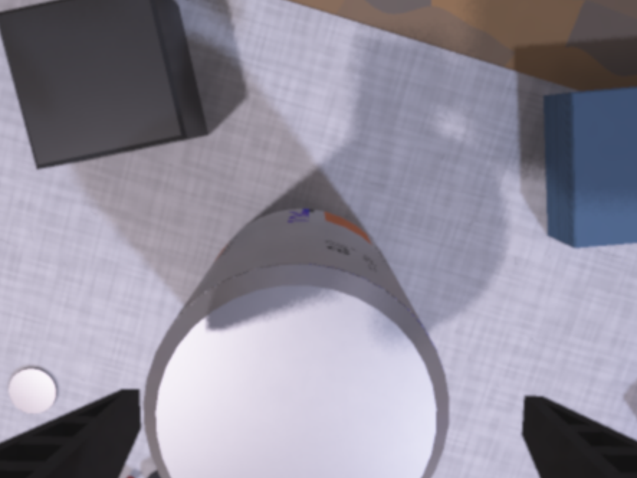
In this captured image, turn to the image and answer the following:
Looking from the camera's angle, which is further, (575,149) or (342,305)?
(575,149)

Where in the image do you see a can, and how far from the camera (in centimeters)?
(296, 390), 15.9 centimeters

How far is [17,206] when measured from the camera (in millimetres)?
260

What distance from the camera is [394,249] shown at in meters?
0.265

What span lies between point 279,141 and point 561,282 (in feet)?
0.408

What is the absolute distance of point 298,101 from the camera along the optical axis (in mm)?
255

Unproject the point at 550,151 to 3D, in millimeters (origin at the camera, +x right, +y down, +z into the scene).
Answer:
(87, -33, 253)

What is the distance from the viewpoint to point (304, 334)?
0.156 m

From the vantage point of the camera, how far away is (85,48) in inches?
8.03

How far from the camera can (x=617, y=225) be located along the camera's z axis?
0.775 feet

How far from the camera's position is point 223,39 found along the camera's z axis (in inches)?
9.87

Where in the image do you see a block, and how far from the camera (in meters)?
(102, 74), 0.205 meters

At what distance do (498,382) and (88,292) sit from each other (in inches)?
6.61

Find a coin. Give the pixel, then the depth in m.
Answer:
(33, 390), 0.271 m

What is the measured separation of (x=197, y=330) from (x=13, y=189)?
5.61 inches

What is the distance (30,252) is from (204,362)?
0.139 meters

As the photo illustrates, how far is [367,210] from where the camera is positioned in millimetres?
263

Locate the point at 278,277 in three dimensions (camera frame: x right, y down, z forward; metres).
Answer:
(-0.009, 0.009, 0.156)
